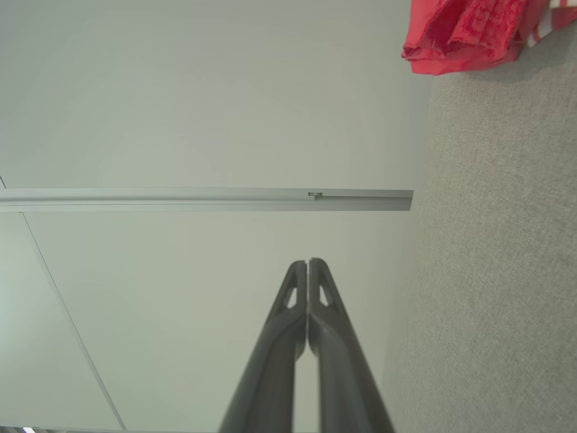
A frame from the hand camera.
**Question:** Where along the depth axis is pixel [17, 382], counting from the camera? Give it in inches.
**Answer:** 41.1

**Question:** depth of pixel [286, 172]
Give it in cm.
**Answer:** 71.7

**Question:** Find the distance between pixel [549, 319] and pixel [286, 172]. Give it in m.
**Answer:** 0.609

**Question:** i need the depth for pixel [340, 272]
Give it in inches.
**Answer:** 32.2

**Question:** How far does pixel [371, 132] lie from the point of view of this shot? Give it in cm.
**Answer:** 67.2

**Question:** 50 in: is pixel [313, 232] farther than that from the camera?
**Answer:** no

